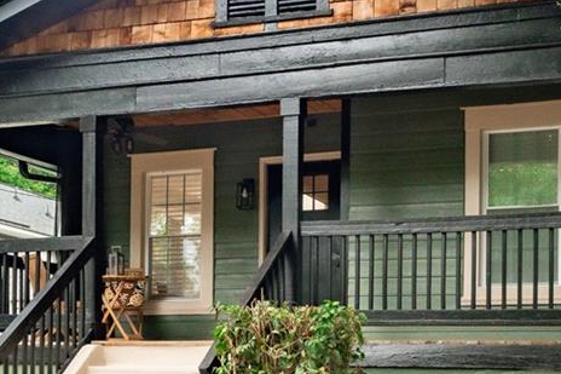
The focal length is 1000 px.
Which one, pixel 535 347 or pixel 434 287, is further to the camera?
pixel 434 287

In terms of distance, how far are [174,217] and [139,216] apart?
42 cm

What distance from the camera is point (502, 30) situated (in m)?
7.91

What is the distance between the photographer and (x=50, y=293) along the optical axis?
844 cm

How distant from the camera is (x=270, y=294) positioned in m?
8.03

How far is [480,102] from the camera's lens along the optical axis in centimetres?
947

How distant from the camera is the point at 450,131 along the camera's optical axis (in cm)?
966

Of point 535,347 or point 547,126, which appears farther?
point 547,126

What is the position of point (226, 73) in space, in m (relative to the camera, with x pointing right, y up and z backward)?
(-0.47, 1.01, -8.92)

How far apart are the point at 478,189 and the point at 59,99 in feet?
13.2

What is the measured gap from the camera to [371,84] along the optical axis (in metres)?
8.37

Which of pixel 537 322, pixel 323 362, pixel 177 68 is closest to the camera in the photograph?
pixel 323 362

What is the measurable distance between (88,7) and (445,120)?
11.7 feet

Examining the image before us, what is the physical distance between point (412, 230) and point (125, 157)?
4617 mm

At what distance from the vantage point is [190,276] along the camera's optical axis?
1109 centimetres

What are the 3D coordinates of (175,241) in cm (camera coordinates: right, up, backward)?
(-116, -61, -1120)

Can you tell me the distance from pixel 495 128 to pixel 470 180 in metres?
0.54

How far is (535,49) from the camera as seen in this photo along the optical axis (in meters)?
7.80

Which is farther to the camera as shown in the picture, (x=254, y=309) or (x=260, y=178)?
(x=260, y=178)

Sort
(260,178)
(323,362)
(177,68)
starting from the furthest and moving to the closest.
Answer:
(260,178)
(177,68)
(323,362)

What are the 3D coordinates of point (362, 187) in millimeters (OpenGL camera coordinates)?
(818, 0, -9941)

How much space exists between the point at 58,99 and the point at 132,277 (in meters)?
1.93

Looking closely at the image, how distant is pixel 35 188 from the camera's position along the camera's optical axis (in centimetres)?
2948
